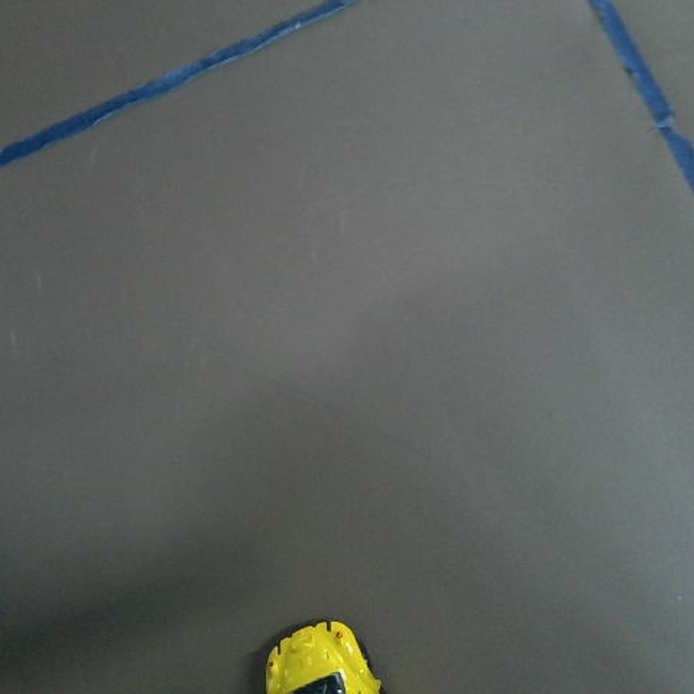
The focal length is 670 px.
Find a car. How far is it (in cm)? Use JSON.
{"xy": [320, 658], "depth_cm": 28.9}
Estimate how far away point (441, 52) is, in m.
0.337
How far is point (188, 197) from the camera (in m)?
0.340
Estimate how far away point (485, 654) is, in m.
0.306
